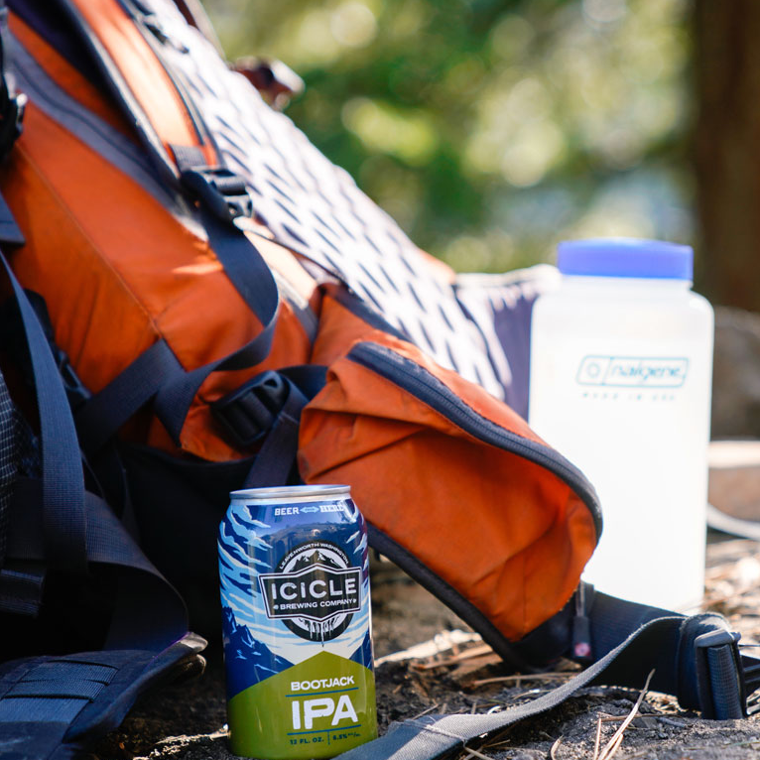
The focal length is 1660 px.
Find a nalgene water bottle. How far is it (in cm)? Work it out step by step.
Pixel: (630, 409)
Endpoints: (607, 238), (659, 605)
Size in pixels = sqrt((659 - 607)**2 + (605 - 238)**2) = 371 px
True size ~ 19.6 cm
Depth = focal length * true size / size in pixels = 1660 * 19.6 / 371 = 87.7 cm
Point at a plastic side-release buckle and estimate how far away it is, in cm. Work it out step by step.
Pixel: (719, 675)
Endpoints: (714, 628), (726, 718)
Size in pixels = sqrt((726 - 714)**2 + (718 - 628)**2) = 91 px
True size ~ 3.9 cm
Depth = focal length * true size / size in pixels = 1660 * 3.9 / 91 = 71.1 cm
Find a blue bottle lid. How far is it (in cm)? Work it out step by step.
Pixel: (625, 259)
Endpoints: (557, 256), (693, 261)
Size in pixels = sqrt((693 - 557)**2 + (261 - 256)**2) = 136 px
True size ~ 7.0 cm
Depth = focal length * true size / size in pixels = 1660 * 7.0 / 136 = 85.4 cm
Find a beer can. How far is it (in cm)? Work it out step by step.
Pixel: (296, 622)
Endpoints: (289, 487), (302, 757)
Size in pixels = sqrt((302 - 289)**2 + (757 - 487)**2) = 270 px
True size ~ 11.4 cm
Depth = focal length * true size / size in pixels = 1660 * 11.4 / 270 = 70.1 cm
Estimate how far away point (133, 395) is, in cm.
78.3
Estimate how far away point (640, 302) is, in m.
0.880
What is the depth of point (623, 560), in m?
0.893
